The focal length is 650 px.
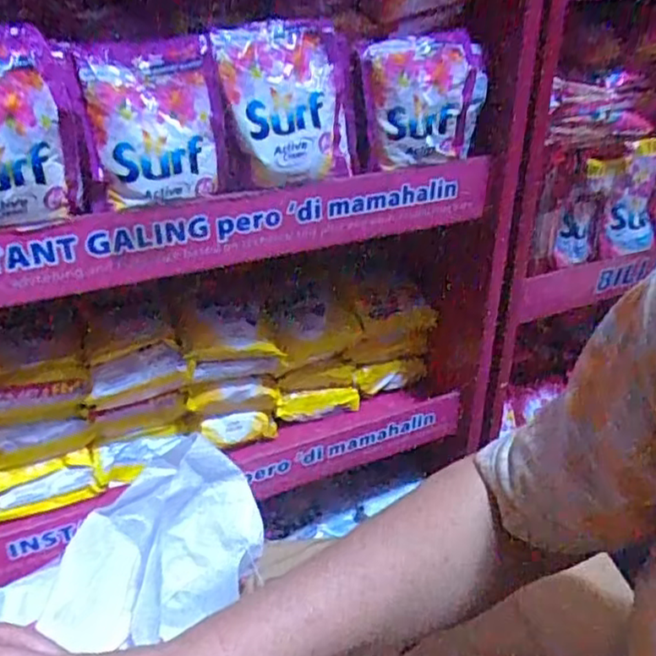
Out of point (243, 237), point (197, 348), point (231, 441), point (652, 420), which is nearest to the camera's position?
point (652, 420)

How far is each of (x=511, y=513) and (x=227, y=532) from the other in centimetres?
22.4

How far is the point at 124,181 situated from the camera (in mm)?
412

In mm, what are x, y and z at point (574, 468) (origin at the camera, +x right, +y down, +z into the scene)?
(120, 69, 317)

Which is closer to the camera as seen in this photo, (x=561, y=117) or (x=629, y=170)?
(x=561, y=117)

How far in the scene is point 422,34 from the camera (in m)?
0.481

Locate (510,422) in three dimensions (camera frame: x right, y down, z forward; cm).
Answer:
(22.2, 11.5, 79.1)

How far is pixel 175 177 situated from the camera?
0.422m

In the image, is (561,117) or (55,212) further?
(561,117)

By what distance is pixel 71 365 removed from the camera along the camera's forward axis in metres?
0.517

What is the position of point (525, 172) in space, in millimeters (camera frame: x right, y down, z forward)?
(171, -135, 564)

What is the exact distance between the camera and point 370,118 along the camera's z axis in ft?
1.551

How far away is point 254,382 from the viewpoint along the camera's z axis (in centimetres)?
59.5

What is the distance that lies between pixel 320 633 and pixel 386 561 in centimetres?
5.1

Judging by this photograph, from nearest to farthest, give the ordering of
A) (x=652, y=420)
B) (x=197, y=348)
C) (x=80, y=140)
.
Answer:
1. (x=652, y=420)
2. (x=80, y=140)
3. (x=197, y=348)

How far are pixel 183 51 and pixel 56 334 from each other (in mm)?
243

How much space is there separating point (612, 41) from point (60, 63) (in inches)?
18.98

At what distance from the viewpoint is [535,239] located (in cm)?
63.9

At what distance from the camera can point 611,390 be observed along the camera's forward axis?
11.78 inches

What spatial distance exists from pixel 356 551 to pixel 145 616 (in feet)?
0.581

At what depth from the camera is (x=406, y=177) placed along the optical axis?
49.9 cm

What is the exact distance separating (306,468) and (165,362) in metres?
0.164

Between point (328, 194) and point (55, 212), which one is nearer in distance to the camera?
point (55, 212)
